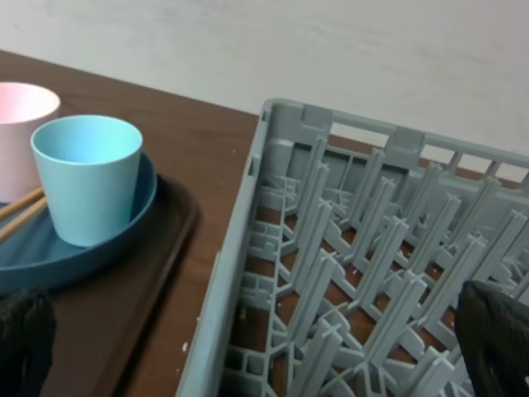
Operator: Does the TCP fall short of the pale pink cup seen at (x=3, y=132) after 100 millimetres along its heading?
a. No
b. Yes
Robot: b
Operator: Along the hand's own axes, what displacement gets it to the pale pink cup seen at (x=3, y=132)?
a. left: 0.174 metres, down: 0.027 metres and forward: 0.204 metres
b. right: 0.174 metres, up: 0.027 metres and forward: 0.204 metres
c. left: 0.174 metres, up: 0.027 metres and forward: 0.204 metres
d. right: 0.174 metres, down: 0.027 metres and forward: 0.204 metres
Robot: a
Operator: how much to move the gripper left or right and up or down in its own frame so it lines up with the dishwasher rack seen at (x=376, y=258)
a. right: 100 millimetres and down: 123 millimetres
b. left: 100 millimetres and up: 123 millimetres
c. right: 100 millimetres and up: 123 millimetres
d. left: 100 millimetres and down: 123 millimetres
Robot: a
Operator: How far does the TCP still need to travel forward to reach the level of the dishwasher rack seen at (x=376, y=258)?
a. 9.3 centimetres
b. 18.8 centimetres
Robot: b
